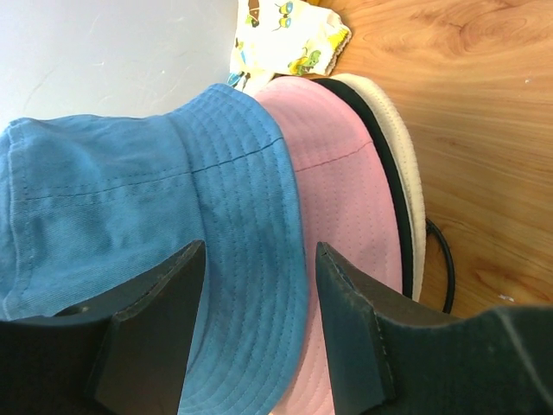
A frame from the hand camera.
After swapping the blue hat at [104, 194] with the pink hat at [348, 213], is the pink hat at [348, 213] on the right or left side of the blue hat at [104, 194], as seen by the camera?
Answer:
left
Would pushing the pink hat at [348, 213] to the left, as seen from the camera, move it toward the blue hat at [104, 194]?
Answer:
yes
